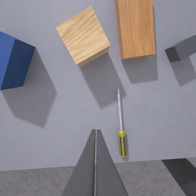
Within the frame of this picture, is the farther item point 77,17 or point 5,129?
point 5,129

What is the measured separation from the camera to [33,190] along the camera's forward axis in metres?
1.014

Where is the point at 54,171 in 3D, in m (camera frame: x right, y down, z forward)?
(-0.338, 0.569, 0.977)

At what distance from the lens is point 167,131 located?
0.827 ft

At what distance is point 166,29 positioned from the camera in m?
0.215

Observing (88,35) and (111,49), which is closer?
(88,35)

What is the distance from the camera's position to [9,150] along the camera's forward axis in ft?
0.866

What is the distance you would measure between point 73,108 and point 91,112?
36 mm

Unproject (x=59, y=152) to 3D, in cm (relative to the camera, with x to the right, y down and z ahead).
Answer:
(-8.0, 11.6, 26.4)

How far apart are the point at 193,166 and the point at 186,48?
473 mm

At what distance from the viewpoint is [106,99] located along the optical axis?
0.241 metres

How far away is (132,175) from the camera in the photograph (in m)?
0.976

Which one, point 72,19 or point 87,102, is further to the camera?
point 87,102

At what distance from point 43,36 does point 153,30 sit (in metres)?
0.182

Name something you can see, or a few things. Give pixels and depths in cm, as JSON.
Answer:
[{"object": "cube", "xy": [84, 36], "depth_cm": 16.8}, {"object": "block", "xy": [135, 28], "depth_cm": 18.9}, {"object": "screwdriver", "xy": [121, 131], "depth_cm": 24.1}]

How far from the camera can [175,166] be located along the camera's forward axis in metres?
0.480

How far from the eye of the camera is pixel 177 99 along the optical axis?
9.41 inches

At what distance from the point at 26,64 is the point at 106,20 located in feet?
0.515
